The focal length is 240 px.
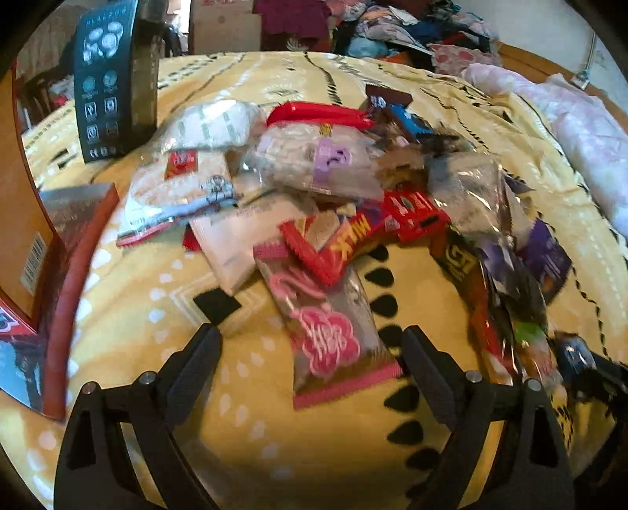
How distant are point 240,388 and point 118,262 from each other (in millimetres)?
104

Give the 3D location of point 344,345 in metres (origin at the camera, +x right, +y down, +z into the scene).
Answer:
(0.013, 0.035, 0.096)

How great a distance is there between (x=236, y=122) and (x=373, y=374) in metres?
0.20

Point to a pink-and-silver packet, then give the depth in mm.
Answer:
(329,334), 97 mm

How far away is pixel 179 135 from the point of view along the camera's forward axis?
0.511 feet

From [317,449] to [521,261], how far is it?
0.18 m

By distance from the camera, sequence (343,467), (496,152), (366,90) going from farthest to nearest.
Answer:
(496,152) > (366,90) > (343,467)

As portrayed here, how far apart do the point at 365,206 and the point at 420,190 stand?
2.99 inches

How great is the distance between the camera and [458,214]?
0.16 meters

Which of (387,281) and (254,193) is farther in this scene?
(254,193)

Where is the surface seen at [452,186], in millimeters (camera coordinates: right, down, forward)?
(114, -61, 167)

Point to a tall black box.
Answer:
[114,79]

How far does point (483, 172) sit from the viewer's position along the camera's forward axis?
0.517 feet

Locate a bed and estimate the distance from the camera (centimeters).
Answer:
(130, 345), 8.7 centimeters

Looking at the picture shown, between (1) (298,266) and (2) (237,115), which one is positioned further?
(2) (237,115)

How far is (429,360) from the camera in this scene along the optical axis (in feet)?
0.27

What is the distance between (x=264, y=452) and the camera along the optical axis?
0.07m

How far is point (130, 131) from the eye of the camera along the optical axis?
16.4cm

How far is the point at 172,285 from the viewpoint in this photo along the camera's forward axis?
0.363ft

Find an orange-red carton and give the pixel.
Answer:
(23, 219)

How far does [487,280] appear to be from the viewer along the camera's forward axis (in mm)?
113
